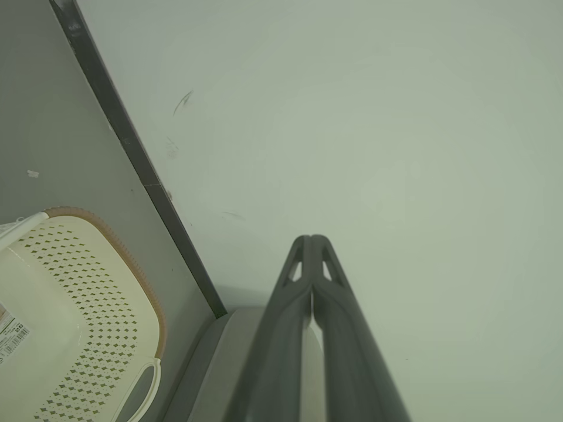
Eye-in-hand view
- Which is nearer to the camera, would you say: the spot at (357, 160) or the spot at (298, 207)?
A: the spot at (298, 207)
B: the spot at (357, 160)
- B
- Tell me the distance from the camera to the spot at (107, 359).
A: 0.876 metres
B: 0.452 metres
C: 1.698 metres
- B
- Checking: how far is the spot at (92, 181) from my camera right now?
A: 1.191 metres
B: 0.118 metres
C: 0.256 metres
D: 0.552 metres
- D
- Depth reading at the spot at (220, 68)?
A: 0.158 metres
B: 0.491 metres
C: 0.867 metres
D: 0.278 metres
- B
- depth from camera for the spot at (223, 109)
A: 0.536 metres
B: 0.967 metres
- A
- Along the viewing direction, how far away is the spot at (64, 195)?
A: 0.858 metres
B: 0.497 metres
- B
